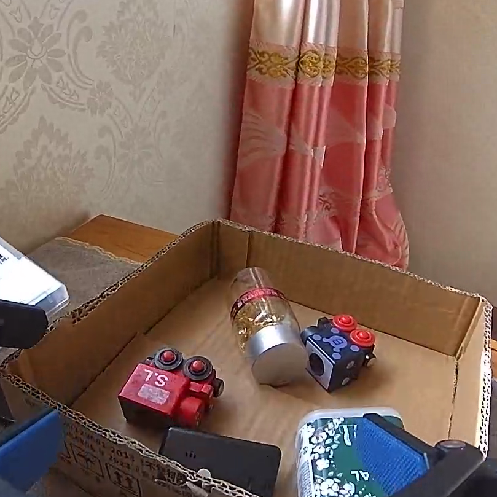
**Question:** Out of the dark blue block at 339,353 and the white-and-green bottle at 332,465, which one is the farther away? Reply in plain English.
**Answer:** As for the dark blue block at 339,353 and the white-and-green bottle at 332,465, the farther away is the dark blue block.

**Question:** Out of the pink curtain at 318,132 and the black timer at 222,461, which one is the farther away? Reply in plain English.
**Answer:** As for the pink curtain at 318,132 and the black timer at 222,461, the farther away is the pink curtain.

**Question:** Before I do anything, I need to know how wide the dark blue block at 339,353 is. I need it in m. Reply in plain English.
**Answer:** The width across the dark blue block at 339,353 works out to 0.053 m.

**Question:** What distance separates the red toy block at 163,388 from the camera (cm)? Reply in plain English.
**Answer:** From the lens, the red toy block at 163,388 is about 27.6 cm away.

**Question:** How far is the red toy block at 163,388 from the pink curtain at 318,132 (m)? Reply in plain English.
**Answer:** The direct distance between the red toy block at 163,388 and the pink curtain at 318,132 works out to 0.724 m.

